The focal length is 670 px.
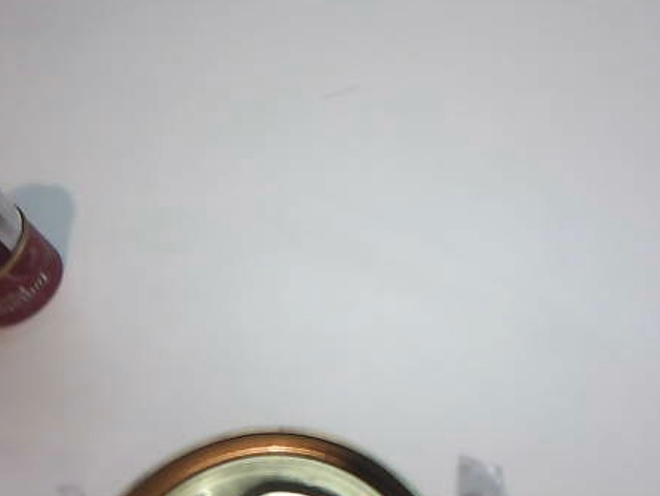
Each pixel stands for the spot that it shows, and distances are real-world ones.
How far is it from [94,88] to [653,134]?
1.073 feet

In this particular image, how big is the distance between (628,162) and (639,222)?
0.036m

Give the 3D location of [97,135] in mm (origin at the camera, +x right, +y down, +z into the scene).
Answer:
(-139, -67, 406)

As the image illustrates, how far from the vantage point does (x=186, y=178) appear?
0.374m

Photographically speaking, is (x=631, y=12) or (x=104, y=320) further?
(x=631, y=12)

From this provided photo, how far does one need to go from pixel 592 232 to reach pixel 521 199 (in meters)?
0.036

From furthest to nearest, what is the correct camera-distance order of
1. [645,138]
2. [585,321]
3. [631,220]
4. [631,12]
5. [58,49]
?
1. [58,49]
2. [631,12]
3. [645,138]
4. [631,220]
5. [585,321]

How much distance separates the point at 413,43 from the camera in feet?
1.321

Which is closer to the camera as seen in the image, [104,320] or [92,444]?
[92,444]

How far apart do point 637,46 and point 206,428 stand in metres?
0.301

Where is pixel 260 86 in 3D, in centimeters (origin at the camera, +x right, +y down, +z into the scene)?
(-4.2, -9.6, 40.5)

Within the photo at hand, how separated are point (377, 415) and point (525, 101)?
7.48 inches

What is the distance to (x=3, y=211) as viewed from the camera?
0.306 meters

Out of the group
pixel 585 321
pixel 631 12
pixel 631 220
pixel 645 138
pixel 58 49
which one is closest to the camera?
pixel 585 321

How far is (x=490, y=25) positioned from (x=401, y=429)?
0.817 feet

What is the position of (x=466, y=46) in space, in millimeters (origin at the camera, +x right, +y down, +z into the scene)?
(79, -117, 393)

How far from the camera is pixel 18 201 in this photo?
0.386 metres

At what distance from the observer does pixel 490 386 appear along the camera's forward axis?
0.279 metres

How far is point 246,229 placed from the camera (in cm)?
34.7

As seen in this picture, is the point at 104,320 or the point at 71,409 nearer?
the point at 71,409

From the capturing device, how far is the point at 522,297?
29.9 centimetres

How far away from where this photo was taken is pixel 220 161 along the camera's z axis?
37.7 centimetres

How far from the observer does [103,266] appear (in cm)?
34.9
